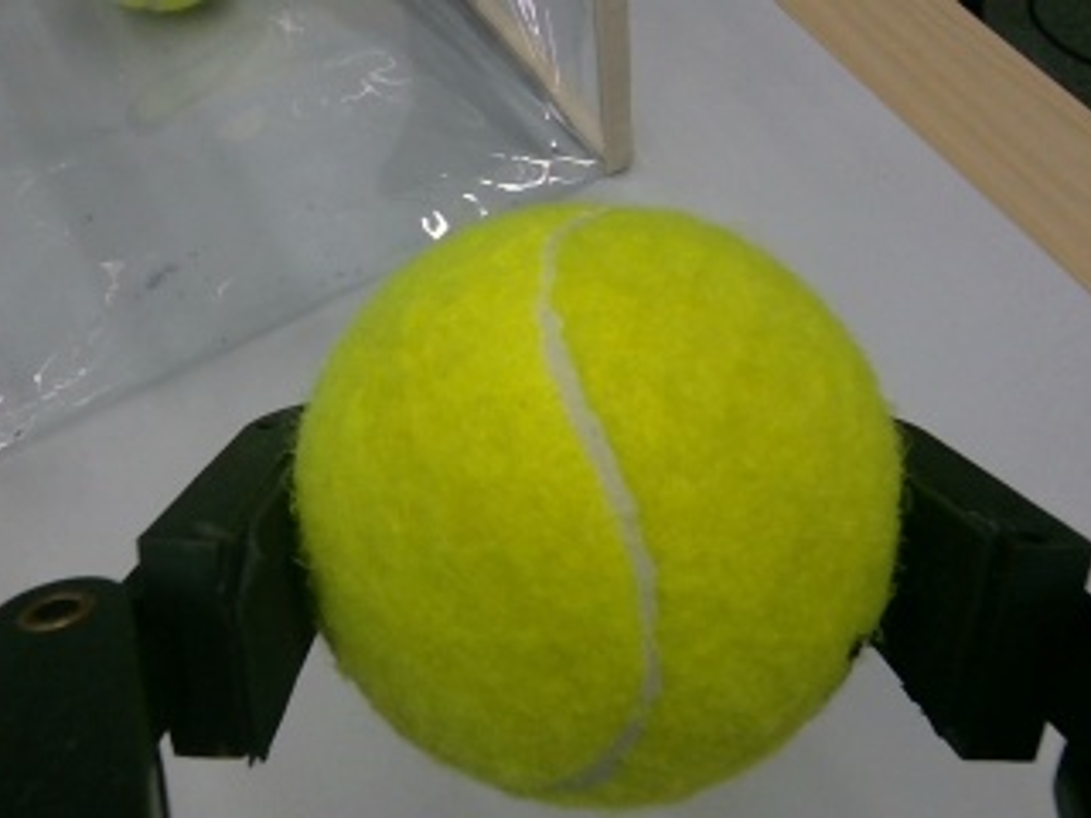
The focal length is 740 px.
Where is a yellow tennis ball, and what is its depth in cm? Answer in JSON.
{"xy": [598, 465], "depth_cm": 6.3}
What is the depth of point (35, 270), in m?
0.240
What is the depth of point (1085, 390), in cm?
23.1
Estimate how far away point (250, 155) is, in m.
0.262
